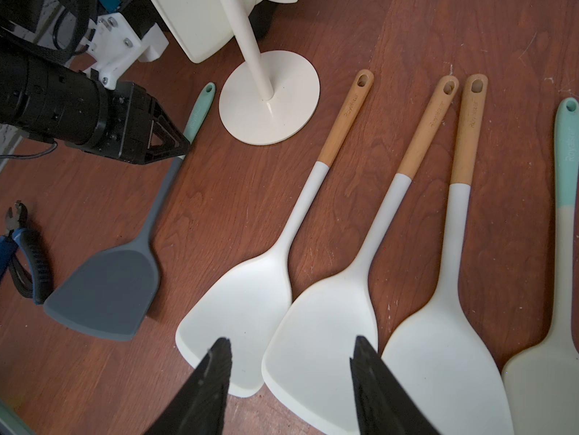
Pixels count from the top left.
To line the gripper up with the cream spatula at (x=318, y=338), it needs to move 2.2 centimetres to the right.
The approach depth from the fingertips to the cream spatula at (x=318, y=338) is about 8.5 centimetres.
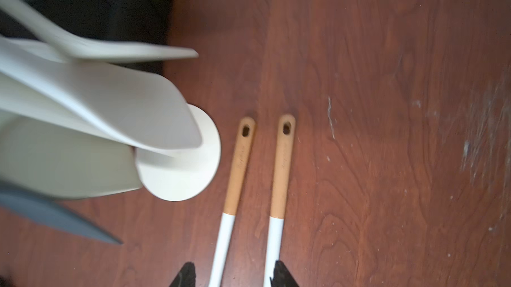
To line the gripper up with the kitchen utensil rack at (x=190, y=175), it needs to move 6.7 centimetres to the left.
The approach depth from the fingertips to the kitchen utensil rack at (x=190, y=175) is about 18.0 centimetres.
